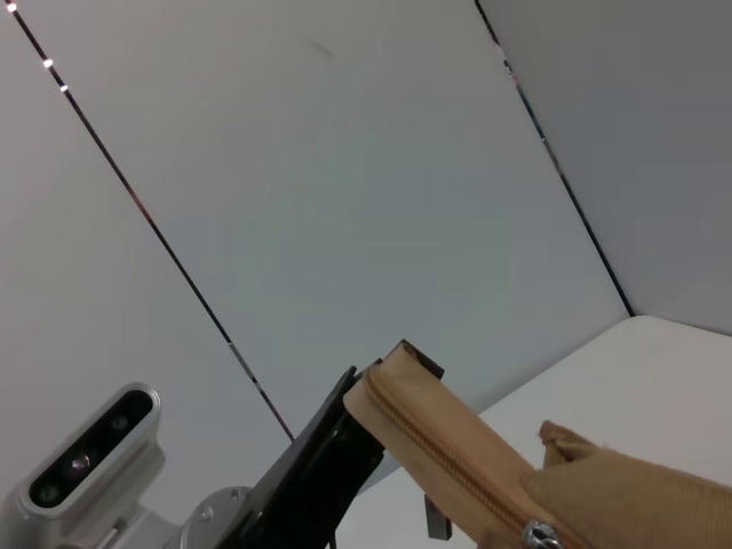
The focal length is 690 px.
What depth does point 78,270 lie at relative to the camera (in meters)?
0.69

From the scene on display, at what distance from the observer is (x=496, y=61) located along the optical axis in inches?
29.43

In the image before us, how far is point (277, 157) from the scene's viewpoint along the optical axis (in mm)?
716

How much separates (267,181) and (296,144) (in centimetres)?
4.9

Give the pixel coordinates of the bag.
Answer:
(623, 503)

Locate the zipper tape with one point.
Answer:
(458, 469)

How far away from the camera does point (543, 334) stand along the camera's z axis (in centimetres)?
79.4

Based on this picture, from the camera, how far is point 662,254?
68.2 centimetres

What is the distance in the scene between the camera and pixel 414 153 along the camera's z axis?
0.74 m

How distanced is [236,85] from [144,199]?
0.15 metres

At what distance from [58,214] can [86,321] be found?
0.358 ft

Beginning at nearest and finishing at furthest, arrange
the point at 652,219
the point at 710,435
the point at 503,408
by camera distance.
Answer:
the point at 710,435 < the point at 652,219 < the point at 503,408

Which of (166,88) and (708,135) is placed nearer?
(708,135)

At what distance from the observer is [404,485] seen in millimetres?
714

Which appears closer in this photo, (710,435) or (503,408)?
(710,435)

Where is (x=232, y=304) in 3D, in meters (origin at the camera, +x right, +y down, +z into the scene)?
(-0.148, 0.030, 0.726)

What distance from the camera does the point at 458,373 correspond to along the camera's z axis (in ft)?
2.56

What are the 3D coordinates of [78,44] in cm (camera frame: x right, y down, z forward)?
(-28.2, -22.2, 66.7)

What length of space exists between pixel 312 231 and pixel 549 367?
313 mm
